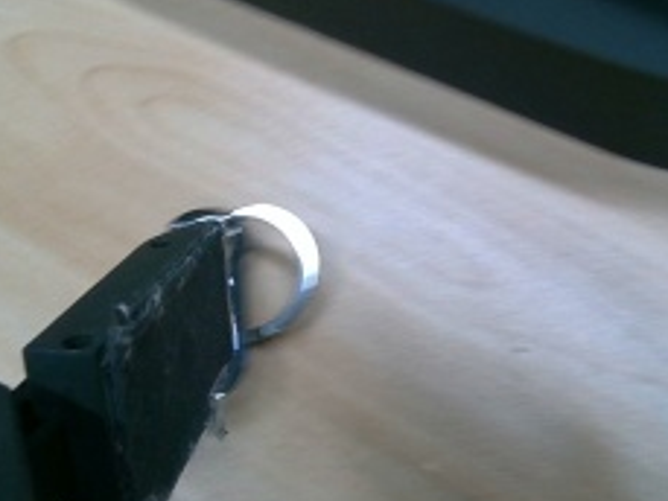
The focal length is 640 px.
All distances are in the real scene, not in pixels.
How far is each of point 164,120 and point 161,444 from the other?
0.372 feet

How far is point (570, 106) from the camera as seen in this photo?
143 millimetres

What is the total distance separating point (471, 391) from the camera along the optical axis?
0.129m

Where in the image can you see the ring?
[281,269]

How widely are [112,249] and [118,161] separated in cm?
2.5

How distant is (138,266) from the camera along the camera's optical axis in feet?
0.281

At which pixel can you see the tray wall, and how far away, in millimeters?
(555,77), 138 millimeters

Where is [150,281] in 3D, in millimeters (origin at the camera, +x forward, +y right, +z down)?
(81, -22, 4)

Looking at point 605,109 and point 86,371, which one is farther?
point 605,109

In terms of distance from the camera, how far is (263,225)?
0.508ft

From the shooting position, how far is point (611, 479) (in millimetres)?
117

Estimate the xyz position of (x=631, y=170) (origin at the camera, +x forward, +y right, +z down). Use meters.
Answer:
(0.146, 0.072, -0.019)

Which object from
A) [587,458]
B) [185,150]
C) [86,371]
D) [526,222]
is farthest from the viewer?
[185,150]

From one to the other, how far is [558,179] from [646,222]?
23 millimetres

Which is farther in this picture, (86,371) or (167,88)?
(167,88)

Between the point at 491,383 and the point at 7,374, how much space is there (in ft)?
0.343

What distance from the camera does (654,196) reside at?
142 millimetres

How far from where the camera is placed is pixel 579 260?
0.453 ft

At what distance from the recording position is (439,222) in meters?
0.148
